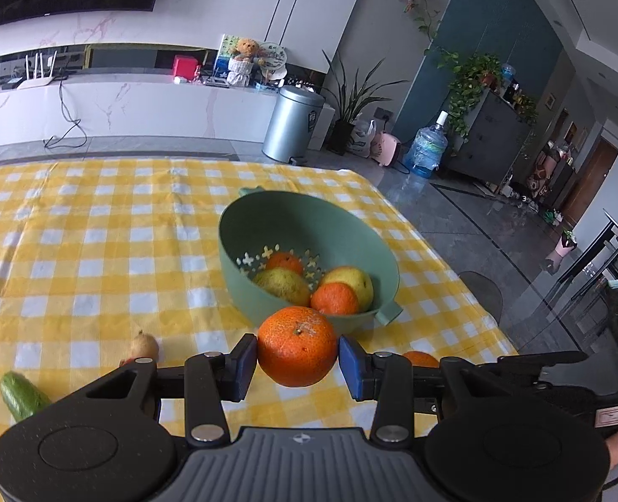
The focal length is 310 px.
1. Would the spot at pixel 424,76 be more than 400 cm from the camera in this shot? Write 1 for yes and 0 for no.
0
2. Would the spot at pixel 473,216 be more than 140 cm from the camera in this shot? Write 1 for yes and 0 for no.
1
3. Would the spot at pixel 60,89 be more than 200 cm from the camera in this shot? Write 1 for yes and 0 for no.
0
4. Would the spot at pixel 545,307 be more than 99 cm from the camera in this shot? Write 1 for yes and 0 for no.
1
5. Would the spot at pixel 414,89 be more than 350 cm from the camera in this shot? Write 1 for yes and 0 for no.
0
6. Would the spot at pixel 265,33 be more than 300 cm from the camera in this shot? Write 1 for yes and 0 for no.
0
